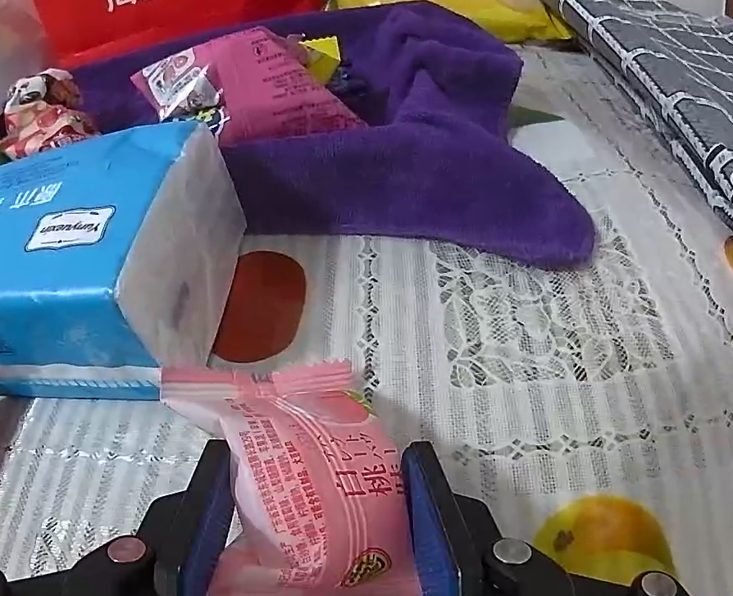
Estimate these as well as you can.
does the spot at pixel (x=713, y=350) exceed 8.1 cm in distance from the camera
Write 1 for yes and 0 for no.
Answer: 1
